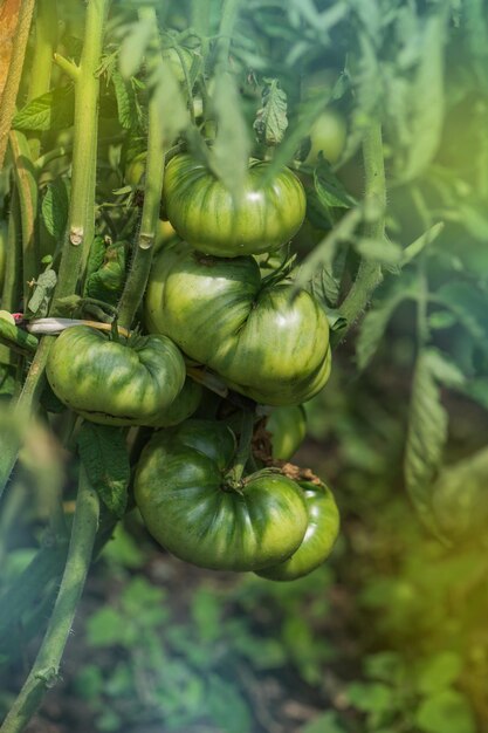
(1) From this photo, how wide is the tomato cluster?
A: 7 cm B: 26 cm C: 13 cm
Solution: C
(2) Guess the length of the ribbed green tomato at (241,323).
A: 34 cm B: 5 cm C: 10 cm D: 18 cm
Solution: C
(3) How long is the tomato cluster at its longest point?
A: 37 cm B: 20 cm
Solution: B
